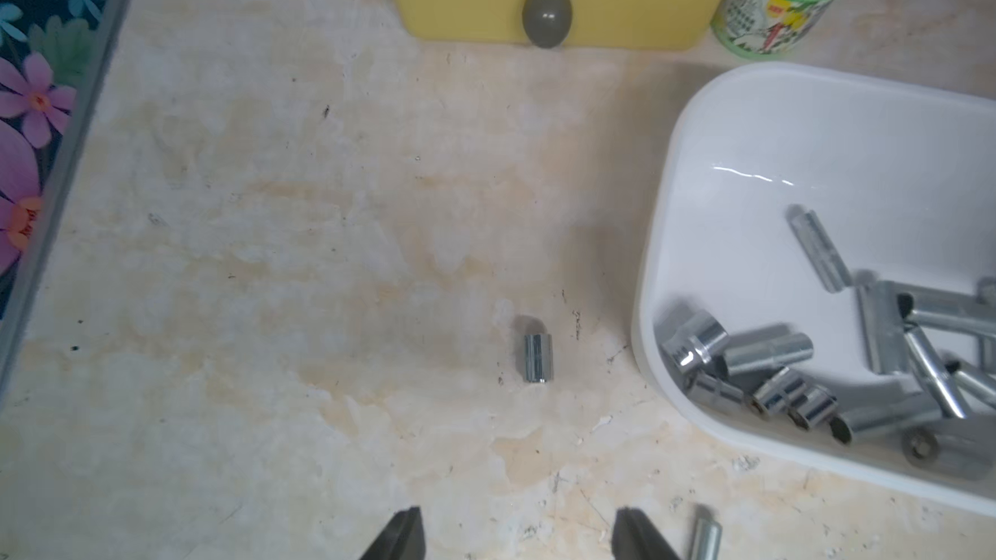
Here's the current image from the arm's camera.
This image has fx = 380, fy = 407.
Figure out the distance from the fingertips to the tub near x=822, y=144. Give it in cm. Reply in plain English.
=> Distance from the fingertips to the tub near x=822, y=144: 23.9 centimeters.
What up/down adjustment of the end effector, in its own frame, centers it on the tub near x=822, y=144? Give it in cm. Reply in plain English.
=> The gripper should go 7.2 centimeters up.
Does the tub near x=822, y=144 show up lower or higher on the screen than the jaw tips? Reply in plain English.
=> The tub near x=822, y=144 is higher in the image.
